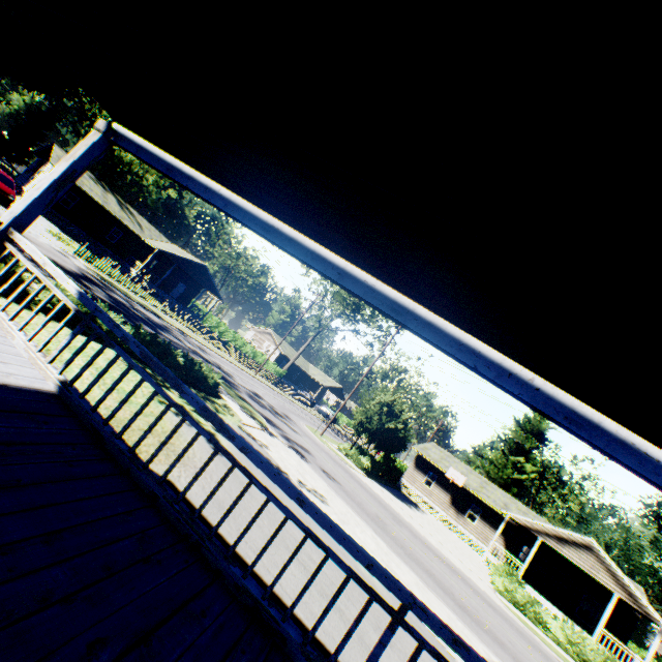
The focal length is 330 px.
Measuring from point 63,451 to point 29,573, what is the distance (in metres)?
1.46

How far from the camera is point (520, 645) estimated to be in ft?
41.9

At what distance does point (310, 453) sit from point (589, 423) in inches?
651

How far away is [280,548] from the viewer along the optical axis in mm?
6691

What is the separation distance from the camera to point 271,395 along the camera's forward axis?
30.6m

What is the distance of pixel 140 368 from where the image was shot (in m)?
4.13

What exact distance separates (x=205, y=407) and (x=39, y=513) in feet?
5.22

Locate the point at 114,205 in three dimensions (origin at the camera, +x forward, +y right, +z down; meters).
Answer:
(37.34, -24.45, -14.18)

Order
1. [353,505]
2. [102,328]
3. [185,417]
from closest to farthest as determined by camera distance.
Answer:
[185,417], [102,328], [353,505]

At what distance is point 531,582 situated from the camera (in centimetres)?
2878

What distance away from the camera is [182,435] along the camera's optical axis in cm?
831

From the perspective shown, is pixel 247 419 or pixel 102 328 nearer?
pixel 102 328

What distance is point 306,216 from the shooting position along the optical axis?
385cm

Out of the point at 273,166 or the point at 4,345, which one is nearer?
the point at 273,166

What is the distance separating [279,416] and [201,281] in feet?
84.7

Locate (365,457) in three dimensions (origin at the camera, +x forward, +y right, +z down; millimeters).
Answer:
(26875, 2813, 10288)

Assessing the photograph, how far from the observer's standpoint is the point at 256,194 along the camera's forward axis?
4.30m

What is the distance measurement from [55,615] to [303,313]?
118ft

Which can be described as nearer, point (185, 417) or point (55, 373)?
point (185, 417)

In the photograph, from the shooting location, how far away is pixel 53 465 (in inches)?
119

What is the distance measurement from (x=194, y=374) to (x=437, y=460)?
31060mm

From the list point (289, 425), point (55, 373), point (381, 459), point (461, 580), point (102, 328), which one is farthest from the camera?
point (381, 459)

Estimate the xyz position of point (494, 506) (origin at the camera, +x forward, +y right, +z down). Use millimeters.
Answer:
(31531, 15618, 16702)
